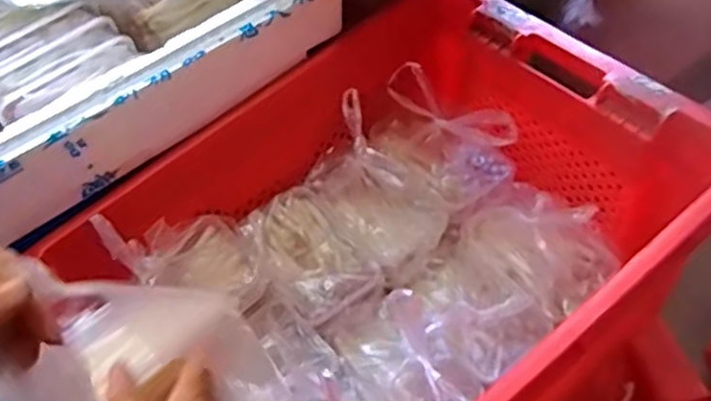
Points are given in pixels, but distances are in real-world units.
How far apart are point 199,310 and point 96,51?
368 millimetres

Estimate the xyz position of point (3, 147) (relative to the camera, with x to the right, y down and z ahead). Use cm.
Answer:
(-32.0, -4.8, 62.5)

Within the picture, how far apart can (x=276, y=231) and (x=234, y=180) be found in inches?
3.24

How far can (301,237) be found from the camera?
86.0 centimetres

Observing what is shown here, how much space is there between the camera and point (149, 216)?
774mm

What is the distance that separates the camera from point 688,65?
0.967 meters

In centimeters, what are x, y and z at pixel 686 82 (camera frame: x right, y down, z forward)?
(44.2, -15.9, 99.1)

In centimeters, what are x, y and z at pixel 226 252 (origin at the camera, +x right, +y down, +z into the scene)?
(-14.6, 5.9, 80.0)

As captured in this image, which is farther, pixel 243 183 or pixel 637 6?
pixel 637 6

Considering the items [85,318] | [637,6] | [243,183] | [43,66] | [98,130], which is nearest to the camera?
[85,318]

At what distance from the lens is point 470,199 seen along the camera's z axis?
87.2 centimetres

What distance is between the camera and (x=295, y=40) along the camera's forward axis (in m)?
0.781

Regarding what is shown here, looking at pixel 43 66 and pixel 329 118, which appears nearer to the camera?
pixel 43 66

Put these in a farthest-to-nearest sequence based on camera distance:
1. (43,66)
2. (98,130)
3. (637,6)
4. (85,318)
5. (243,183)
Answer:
(637,6), (243,183), (43,66), (98,130), (85,318)

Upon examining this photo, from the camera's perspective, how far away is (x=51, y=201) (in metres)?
0.691

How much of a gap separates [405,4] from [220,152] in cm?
28.7

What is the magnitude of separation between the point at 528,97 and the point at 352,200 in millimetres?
241

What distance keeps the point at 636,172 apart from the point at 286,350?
41.4 cm

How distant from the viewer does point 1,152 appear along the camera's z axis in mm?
623

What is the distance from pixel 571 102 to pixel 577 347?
275 millimetres

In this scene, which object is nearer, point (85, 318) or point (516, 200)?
point (85, 318)

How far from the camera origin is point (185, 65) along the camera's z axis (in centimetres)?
69.7

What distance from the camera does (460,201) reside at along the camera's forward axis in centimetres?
86.9
